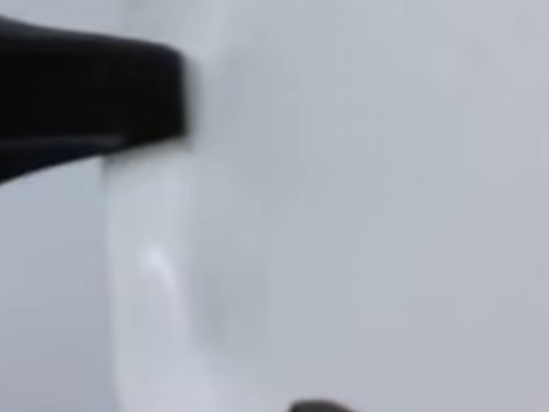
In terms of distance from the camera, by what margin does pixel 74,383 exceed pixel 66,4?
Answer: About 0.131 metres
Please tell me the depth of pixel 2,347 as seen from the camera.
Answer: About 0.836 metres
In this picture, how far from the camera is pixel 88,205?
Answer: About 0.742 metres
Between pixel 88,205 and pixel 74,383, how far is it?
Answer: About 0.144 metres
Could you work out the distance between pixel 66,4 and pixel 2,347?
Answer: About 0.273 metres
